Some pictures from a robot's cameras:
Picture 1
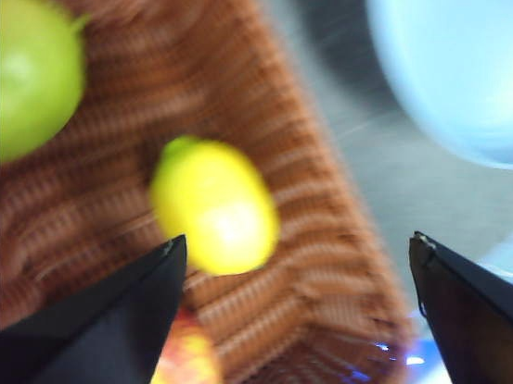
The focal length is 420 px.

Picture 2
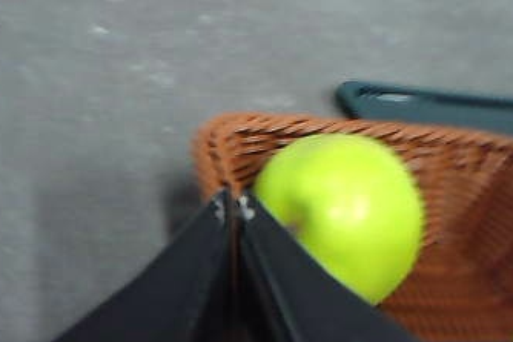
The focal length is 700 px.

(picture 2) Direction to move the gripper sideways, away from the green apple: left.
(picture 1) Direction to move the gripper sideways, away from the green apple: right.
